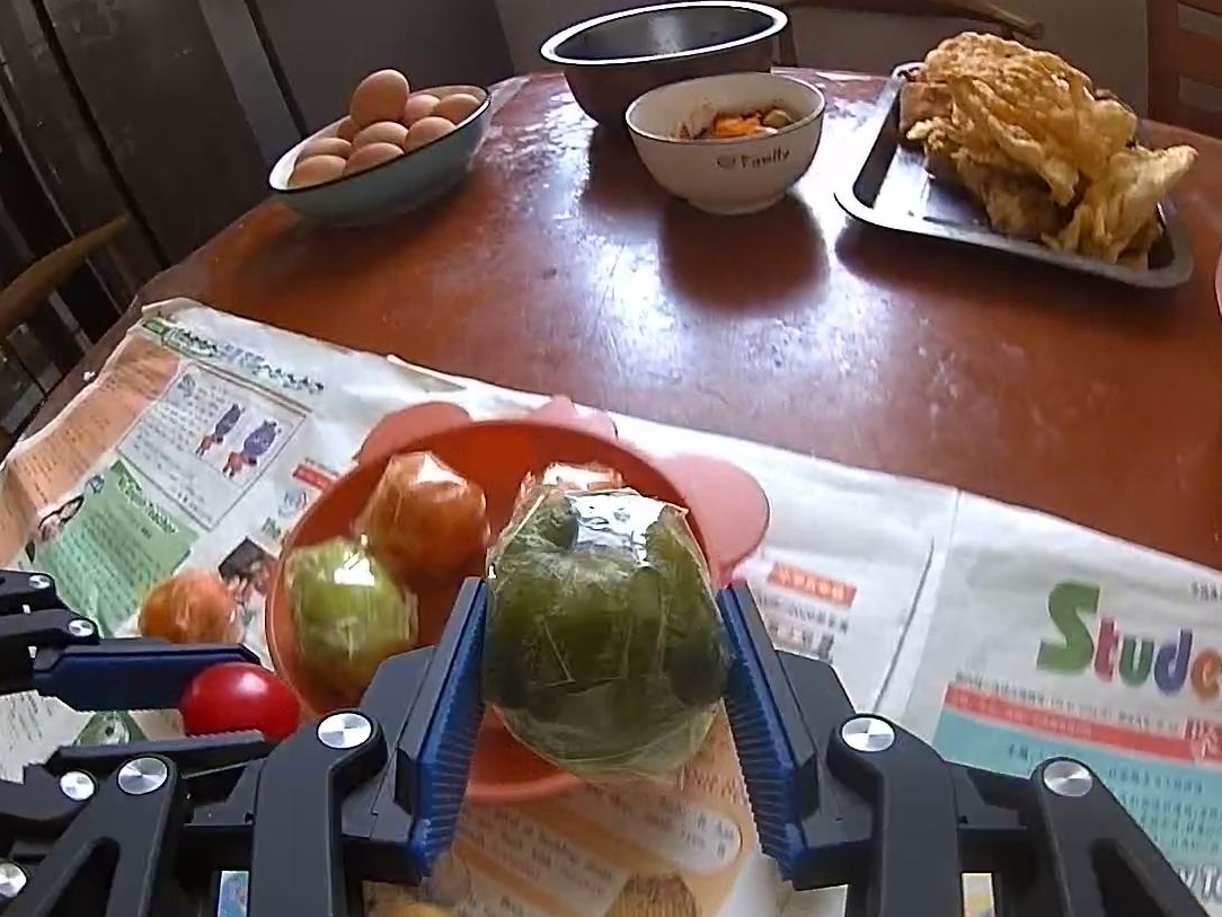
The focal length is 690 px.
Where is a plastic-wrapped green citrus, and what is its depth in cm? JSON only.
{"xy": [609, 655], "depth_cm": 9.4}
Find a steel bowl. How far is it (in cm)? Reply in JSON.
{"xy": [609, 65], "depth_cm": 41.9}
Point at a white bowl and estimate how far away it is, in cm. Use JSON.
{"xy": [727, 177], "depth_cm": 34.4}
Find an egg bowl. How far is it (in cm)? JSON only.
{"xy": [427, 173], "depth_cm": 45.1}
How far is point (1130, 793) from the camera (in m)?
0.136
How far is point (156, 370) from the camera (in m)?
0.399
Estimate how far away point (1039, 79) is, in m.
0.284
